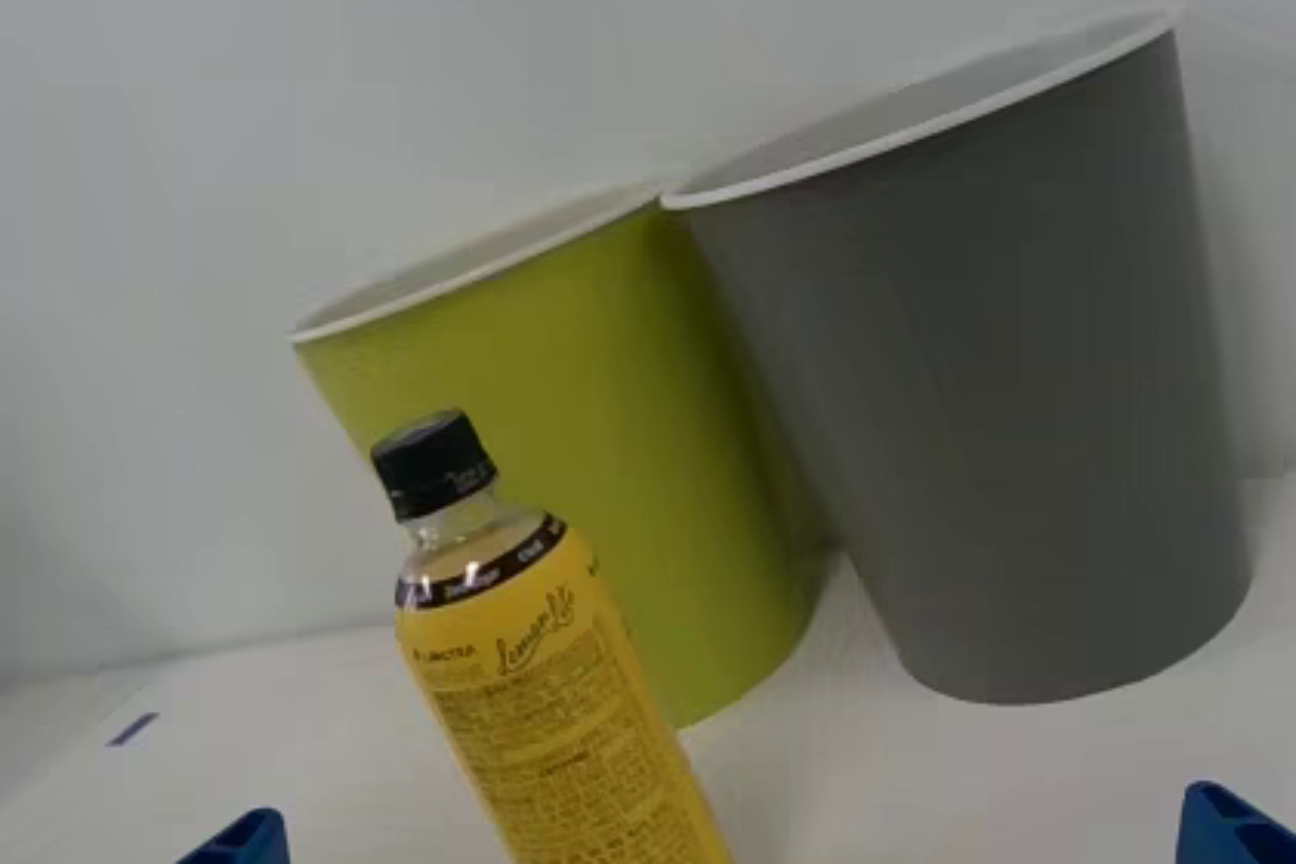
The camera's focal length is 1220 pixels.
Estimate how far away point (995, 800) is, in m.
0.435
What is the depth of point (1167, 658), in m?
0.467
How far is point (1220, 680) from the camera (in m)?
0.449
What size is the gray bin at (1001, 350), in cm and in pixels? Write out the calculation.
Actual span ~ 27.7 cm
Edges: (909, 88), (1151, 670)
Apparent span = sqrt((1151 - 909)**2 + (670 - 88)**2) = 630 px
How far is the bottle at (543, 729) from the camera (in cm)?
36.0
